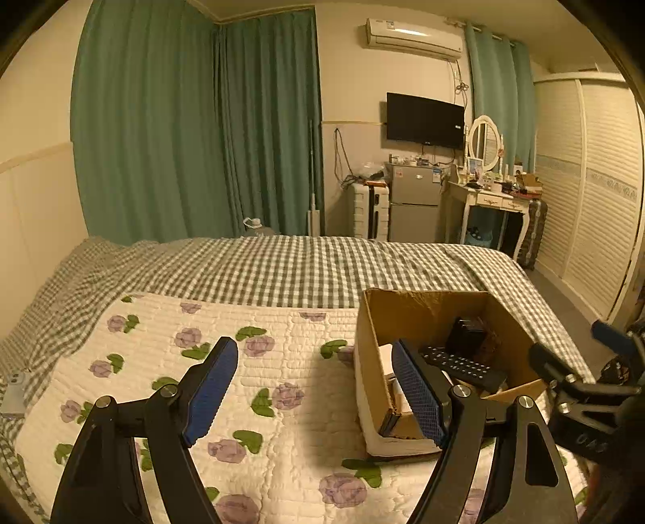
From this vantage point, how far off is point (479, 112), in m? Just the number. 1.53
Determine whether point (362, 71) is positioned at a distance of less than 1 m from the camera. no
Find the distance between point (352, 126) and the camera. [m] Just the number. 1.86
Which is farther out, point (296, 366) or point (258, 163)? point (258, 163)
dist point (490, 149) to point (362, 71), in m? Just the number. 1.36
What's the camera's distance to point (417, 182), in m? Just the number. 1.69
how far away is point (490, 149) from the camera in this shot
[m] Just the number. 1.65
